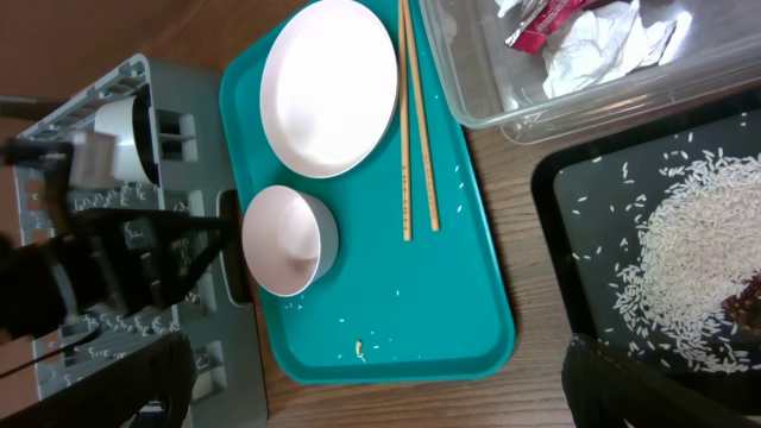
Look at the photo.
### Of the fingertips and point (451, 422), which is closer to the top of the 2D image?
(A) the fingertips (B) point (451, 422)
A

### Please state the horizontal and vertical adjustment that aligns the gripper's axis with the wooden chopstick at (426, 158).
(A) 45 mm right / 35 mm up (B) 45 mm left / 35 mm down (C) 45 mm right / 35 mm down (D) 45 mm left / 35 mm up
C

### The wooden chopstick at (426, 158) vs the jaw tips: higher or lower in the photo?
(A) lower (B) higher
B

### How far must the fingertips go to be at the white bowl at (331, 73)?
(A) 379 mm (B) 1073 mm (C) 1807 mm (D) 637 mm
A

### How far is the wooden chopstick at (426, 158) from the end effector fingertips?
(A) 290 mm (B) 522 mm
A

